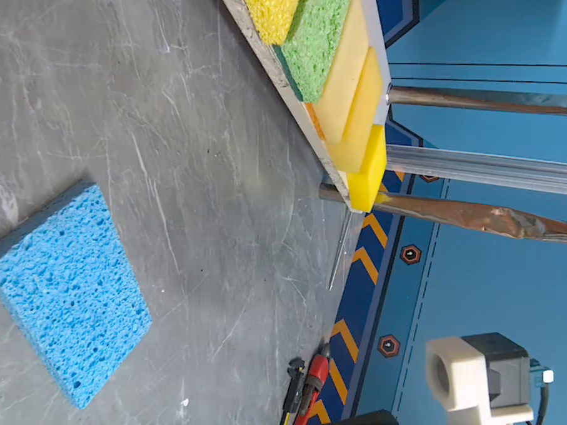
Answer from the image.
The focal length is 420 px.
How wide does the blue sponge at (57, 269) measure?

Approximately 7.5 cm.

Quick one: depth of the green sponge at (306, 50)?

Approximately 31.3 cm.

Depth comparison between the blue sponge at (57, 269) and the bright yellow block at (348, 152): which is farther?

The bright yellow block.

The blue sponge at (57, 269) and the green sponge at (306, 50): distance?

Approximately 22.2 cm.

